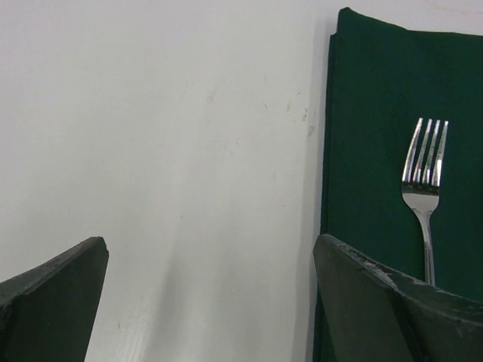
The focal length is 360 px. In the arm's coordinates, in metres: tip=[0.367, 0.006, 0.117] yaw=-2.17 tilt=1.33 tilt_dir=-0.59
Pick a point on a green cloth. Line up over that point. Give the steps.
Green cloth: pixel (480, 81)
Where the gripper would land: (215, 292)
Gap right in the picture ~ 0.221 m
Gap up in the picture ~ 0.168 m
Picture right, in the arm's axes = (cos(yaw), sin(yaw)) = (cos(-2.17), sin(-2.17)) = (-0.564, -0.826)
Picture up, in the arm's axes = (-sin(yaw), cos(yaw)) = (0.826, -0.564)
Move = gap right * picture right + gap up * picture up = 0.221 * (-0.564, -0.826) + 0.168 * (0.826, -0.564) = (0.014, -0.277) m
Target = tip + move = (0.367, 0.006) + (0.014, -0.277) = (0.381, -0.271) m
Length of the move = sqrt(0.014**2 + (-0.277)**2) = 0.277 m
Lined up already (within 0.02 m)? 0.277 >= 0.02, so no
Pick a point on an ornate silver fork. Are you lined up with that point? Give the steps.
Ornate silver fork: pixel (420, 174)
Where the gripper would land: (215, 292)
Gap right in the picture ~ 0.149 m
Gap up in the picture ~ 0.080 m
Picture right, in the arm's axes = (cos(yaw), sin(yaw)) = (cos(-2.17), sin(-2.17)) = (-0.564, -0.826)
Picture up, in the arm's axes = (-sin(yaw), cos(yaw)) = (0.826, -0.564)
Move = gap right * picture right + gap up * picture up = 0.149 * (-0.564, -0.826) + 0.080 * (0.826, -0.564) = (-0.018, -0.168) m
Target = tip + move = (0.367, 0.006) + (-0.018, -0.168) = (0.349, -0.162) m
Length of the move = sqrt((-0.018)**2 + (-0.168)**2) = 0.169 m
Lined up (within 0.02 m)? 0.169 >= 0.02, so no
